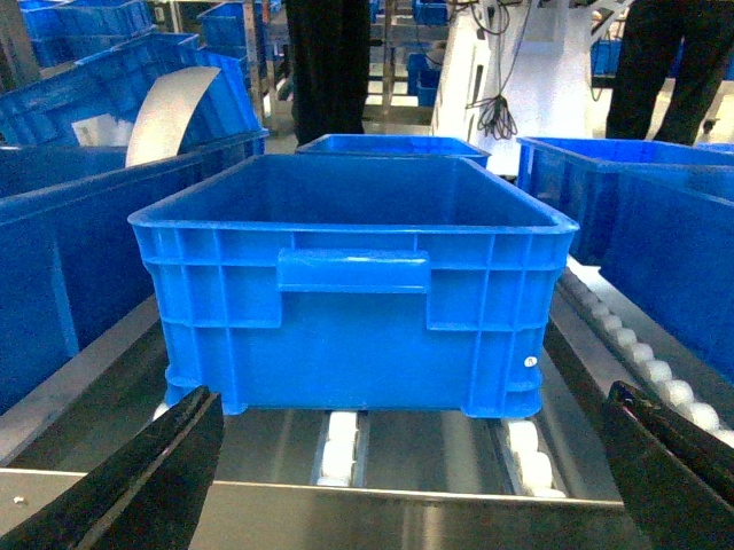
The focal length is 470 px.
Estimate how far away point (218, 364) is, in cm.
36.6
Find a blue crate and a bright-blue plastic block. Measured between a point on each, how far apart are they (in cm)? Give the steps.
Blue crate: pixel (365, 283), depth: about 31.9 cm
Bright-blue plastic block: pixel (669, 258), depth: about 55.2 cm
Offset in the image plane: about 35.9 cm
Depth offset = 55.2 - 31.9 = 23.3 cm
Straight-line distance = sqrt(offset in the image plane^2 + depth offset^2) = sqrt(35.9^2 + 23.3^2) = 42.8 cm
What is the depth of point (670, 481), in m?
0.08
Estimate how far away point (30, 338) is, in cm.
38.6
